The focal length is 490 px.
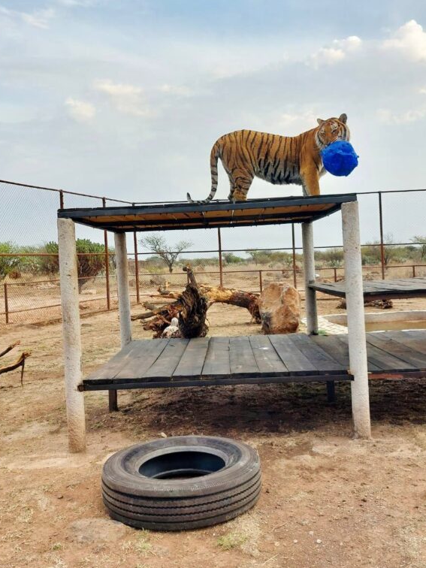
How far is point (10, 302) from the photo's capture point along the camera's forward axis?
68.9ft

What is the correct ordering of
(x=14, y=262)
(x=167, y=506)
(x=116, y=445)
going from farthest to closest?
(x=14, y=262) → (x=116, y=445) → (x=167, y=506)

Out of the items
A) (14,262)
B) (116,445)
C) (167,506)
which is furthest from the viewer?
(14,262)

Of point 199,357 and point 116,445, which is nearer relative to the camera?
point 116,445

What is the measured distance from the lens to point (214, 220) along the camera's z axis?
5.54 meters

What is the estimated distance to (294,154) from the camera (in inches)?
219

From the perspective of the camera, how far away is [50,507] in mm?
3238

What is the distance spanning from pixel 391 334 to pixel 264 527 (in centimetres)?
420

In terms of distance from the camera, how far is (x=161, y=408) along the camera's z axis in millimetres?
5425

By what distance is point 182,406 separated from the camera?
5.47 m

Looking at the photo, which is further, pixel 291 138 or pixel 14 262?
pixel 14 262

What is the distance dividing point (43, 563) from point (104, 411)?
2.83 m

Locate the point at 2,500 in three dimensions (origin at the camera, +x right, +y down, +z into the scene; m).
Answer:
(-1.38, 1.42, 3.37)

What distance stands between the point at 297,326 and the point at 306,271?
122 inches

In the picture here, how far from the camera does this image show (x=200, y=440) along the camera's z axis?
367 centimetres

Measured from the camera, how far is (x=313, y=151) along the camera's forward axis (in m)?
5.31

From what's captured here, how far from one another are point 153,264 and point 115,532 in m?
36.6

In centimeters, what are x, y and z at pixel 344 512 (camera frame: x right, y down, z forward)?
(79, 136, 299)

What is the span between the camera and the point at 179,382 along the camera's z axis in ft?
13.9

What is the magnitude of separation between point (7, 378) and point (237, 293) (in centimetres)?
549

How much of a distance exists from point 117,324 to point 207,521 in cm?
949

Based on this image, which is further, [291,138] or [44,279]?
[44,279]

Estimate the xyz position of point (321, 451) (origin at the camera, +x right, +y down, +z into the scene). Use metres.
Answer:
(0.86, 1.33, 3.97)
